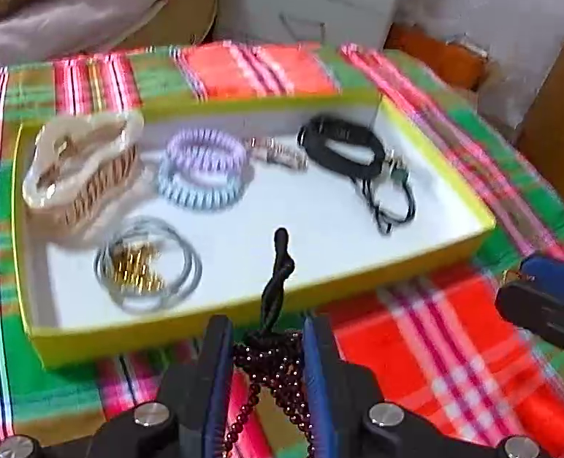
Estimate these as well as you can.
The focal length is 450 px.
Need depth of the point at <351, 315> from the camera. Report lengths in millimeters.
about 243 millimetres

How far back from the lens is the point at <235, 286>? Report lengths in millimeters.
about 237 millimetres

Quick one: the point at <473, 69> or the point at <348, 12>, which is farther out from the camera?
the point at <473, 69>

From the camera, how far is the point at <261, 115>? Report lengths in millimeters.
about 318 millimetres

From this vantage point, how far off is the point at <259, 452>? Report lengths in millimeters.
about 184 millimetres

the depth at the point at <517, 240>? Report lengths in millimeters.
about 323 millimetres

